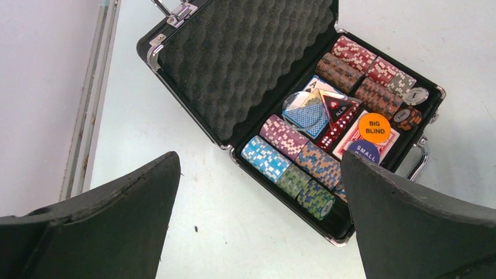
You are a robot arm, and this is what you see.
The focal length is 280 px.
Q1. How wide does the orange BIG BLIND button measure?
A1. 4.8 centimeters

